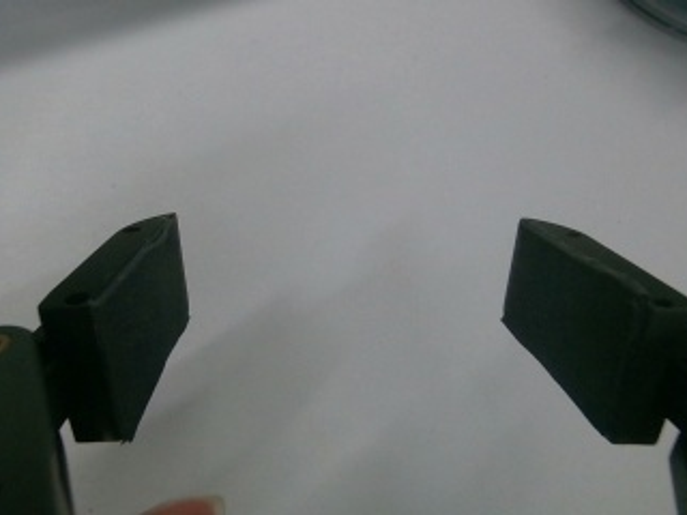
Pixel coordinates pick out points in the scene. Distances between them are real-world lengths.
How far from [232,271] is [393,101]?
10.0cm

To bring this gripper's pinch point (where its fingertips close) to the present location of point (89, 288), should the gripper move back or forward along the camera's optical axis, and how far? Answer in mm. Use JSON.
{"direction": "back", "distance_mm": 36}

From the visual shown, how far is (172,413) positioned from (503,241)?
4.83 inches

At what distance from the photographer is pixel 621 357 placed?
78 mm

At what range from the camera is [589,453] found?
0.139m

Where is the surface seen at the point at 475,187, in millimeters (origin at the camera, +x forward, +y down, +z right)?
(179, -26, 49)

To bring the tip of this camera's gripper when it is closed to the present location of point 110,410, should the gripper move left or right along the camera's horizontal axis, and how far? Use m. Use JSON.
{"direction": "left", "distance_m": 0.036}

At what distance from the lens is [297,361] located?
13.4 centimetres

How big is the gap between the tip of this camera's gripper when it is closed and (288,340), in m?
0.043

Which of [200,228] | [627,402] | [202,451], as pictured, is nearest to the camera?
[627,402]

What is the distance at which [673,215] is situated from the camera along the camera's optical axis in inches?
7.63

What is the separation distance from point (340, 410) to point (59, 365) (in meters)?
0.078

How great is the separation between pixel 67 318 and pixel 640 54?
0.282 m

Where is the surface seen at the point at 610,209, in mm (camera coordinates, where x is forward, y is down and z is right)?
(188, -19, 105)

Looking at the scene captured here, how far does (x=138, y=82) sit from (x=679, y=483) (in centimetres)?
18.7

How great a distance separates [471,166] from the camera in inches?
7.23

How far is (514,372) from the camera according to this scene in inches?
5.77

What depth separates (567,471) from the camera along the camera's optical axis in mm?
136

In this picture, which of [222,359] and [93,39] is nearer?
[222,359]

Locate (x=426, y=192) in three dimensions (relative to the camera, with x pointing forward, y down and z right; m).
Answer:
(0.173, -0.024, 0.030)

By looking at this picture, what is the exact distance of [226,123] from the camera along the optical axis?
0.553ft

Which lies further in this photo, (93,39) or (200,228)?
(93,39)

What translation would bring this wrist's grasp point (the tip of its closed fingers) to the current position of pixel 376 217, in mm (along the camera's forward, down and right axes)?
(55, -9, 13)

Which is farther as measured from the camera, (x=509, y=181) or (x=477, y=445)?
(x=509, y=181)

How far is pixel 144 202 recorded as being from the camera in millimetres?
146

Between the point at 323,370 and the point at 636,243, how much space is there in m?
0.132

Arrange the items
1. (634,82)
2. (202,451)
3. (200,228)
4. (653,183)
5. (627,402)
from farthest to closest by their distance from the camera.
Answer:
(634,82)
(653,183)
(200,228)
(202,451)
(627,402)
